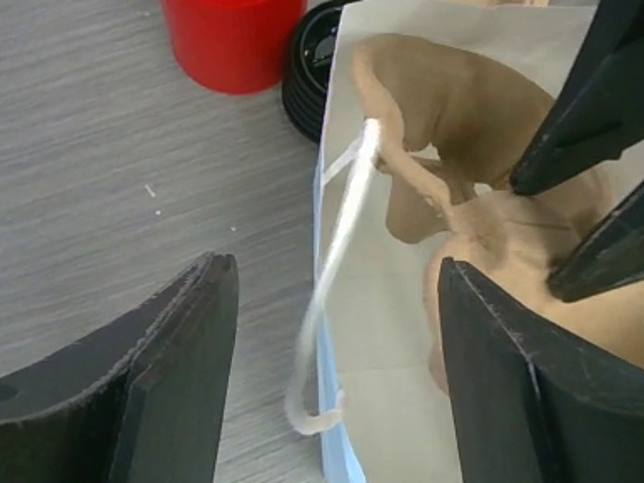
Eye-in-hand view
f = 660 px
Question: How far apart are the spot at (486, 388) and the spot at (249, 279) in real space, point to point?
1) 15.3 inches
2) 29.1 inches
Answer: 1

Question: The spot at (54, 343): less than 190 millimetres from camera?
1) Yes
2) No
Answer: 2

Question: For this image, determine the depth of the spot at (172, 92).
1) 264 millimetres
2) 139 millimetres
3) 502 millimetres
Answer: 3

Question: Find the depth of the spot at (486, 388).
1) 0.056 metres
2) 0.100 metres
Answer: 2

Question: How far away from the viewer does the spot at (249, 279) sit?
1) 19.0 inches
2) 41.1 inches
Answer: 1

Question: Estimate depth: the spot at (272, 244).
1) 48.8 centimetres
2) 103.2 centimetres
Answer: 1

